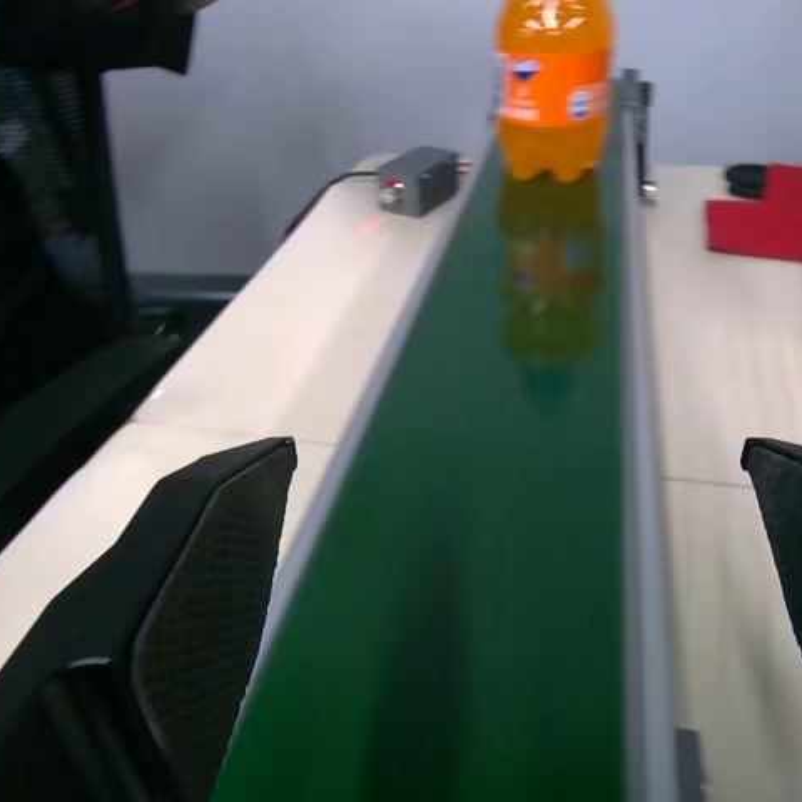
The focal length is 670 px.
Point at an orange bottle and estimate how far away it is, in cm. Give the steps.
Pixel: (553, 42)
Endpoints: (500, 91), (609, 91)
Size in pixels = 609 - 500 = 109 px
True size ≈ 5.8 cm
Depth = focal length × true size / size in pixels = 670 × 5.8 / 109 = 35.7 cm
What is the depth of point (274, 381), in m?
0.374
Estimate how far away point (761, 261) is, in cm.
43.0
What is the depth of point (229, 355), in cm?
40.1
